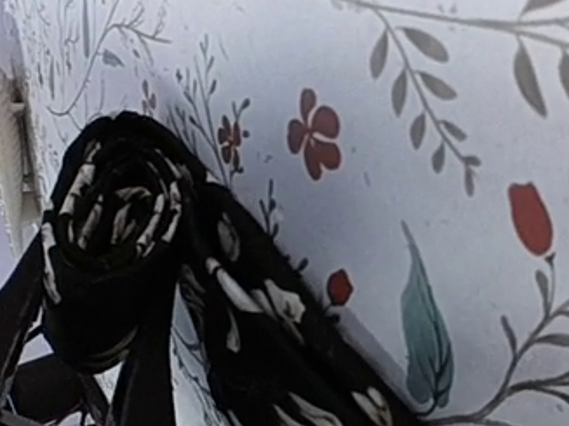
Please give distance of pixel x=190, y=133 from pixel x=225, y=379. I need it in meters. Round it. 0.07 m
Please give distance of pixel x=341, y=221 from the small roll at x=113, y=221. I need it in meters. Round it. 0.08 m
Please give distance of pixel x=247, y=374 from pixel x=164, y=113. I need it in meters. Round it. 0.08 m
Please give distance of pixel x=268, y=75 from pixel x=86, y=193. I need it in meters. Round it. 0.07 m
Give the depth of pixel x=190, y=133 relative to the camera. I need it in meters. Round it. 0.16 m
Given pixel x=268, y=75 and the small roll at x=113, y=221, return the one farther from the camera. The small roll at x=113, y=221
